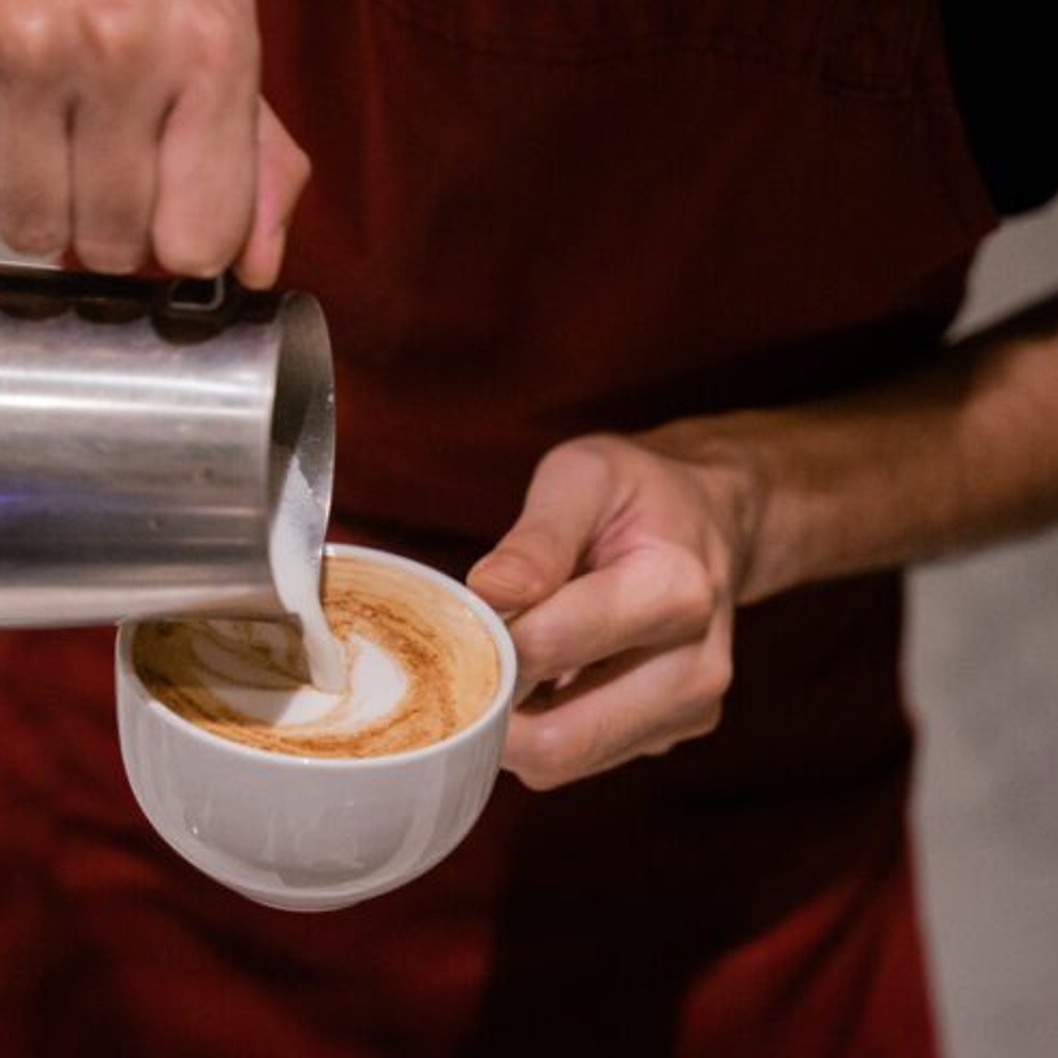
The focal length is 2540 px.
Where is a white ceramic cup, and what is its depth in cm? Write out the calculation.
Position in the image: (305, 795)
Edges: (141, 804), (495, 774)
Size in pixels = sqrt((495 - 141)^2 + (804 - 774)^2) = 355 px
Physical size ≈ 8.3 cm
Depth = focal length * physical size / size in pixels = 2540 * 8.3 / 355 = 59.4 cm
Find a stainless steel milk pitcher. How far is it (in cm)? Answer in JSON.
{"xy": [63, 443], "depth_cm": 54.5}
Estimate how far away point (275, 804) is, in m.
0.580
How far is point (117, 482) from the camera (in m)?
0.548
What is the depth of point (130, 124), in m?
0.534
